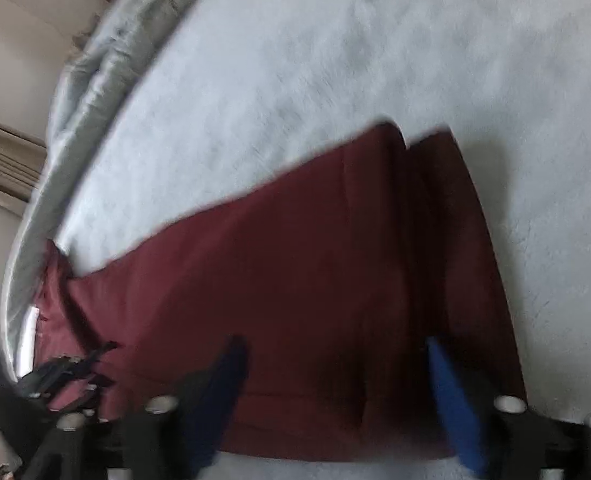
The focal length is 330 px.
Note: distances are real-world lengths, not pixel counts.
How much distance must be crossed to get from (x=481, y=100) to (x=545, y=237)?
0.265ft

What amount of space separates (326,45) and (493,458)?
30.9cm

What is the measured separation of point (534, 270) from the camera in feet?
0.332

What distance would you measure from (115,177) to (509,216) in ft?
2.093

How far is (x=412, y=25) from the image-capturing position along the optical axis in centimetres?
19.4

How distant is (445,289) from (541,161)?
0.070 meters

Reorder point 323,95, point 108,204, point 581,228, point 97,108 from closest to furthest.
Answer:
point 581,228 → point 323,95 → point 108,204 → point 97,108

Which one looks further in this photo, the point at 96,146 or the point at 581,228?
the point at 96,146

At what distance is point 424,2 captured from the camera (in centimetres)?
19.4

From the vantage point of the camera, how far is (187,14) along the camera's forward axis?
821mm

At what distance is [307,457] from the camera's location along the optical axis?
130mm

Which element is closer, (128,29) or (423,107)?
(423,107)

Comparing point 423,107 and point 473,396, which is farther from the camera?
point 423,107

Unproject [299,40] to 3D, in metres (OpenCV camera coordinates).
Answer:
(-0.002, -0.212, 0.309)

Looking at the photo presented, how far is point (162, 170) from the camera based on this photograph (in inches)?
16.50

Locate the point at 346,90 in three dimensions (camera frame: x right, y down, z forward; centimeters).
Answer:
(3.3, -10.5, 21.5)

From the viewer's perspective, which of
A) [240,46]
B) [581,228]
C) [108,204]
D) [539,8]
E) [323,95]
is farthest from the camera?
[108,204]

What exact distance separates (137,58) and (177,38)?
0.501ft

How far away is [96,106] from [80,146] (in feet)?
0.385

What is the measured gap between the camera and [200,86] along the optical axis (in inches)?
18.27

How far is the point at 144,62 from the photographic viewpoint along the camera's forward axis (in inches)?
31.52

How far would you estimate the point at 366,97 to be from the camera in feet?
0.651

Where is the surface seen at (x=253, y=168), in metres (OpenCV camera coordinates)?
(-0.036, -0.060, 0.273)
